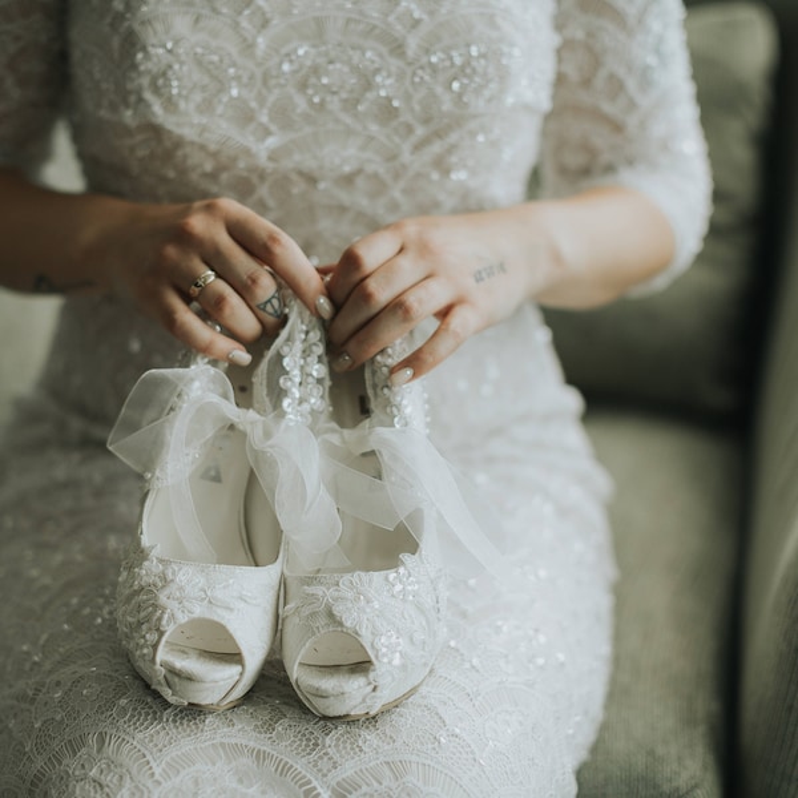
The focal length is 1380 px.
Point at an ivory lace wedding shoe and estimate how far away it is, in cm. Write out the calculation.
Pixel: (217, 514)
Endpoints: (181, 701), (293, 302)
Size in pixels = √((293 - 181)² + (701 - 302)²) = 414 px
Real size ≈ 22.0 cm
Depth = focal length · real size / size in pixels = 1380 · 22.0 / 414 = 73.3 cm
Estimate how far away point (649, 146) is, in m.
0.935
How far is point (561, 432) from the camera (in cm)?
95.2
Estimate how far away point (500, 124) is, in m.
0.848
